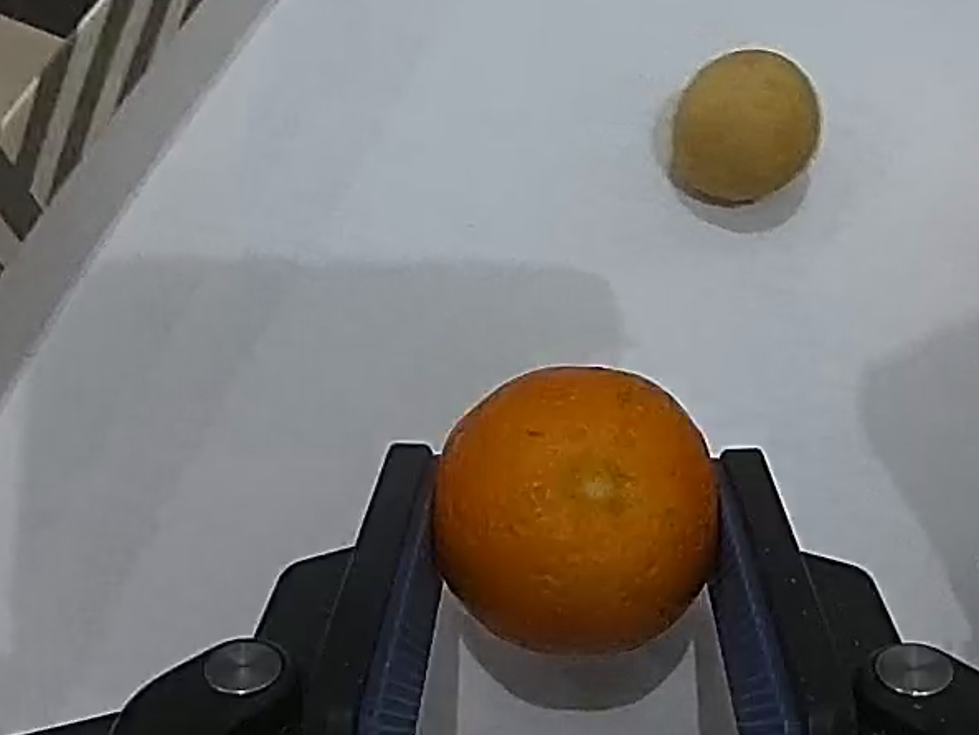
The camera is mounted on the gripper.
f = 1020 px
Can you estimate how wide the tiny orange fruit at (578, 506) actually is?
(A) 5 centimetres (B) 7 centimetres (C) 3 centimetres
(C)
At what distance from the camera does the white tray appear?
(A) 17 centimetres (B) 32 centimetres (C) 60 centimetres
(A)
